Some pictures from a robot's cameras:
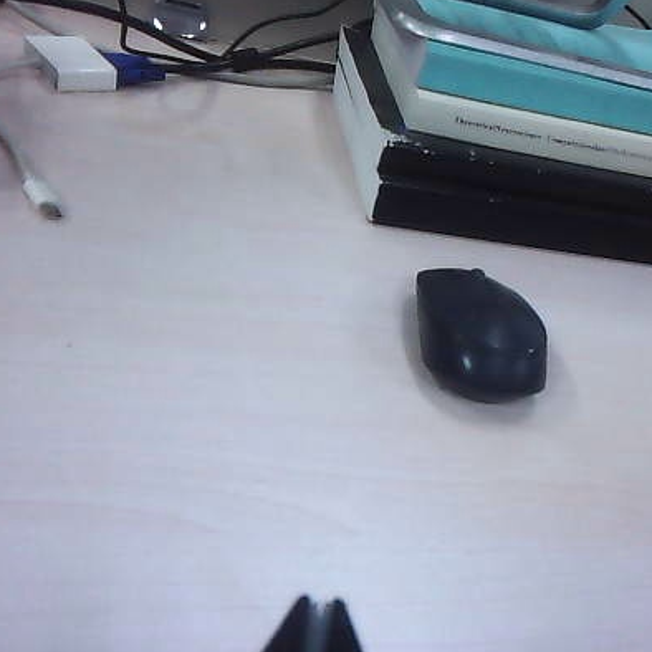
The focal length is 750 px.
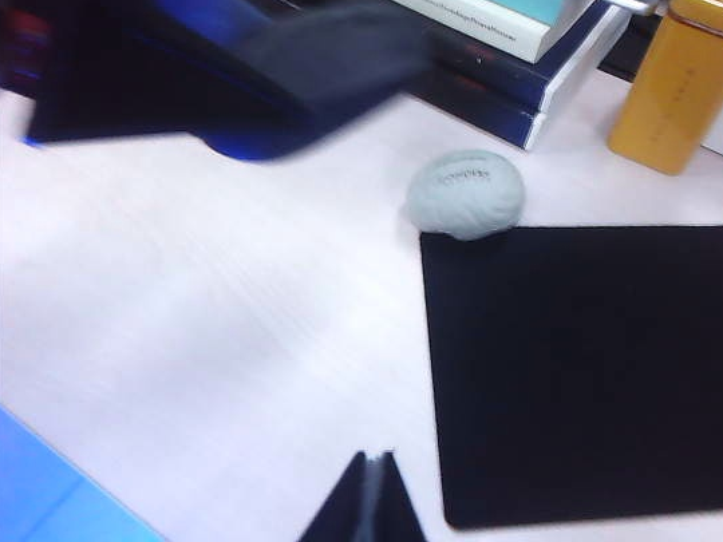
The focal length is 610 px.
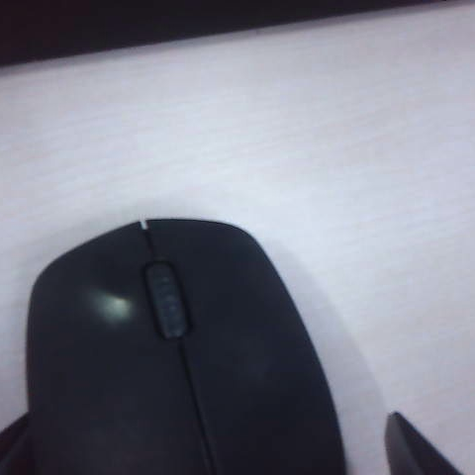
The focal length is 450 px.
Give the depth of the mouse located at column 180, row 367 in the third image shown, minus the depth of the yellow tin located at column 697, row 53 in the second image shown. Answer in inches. -11.3 inches
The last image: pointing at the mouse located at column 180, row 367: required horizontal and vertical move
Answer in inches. left by 0.2 inches, up by 0.5 inches
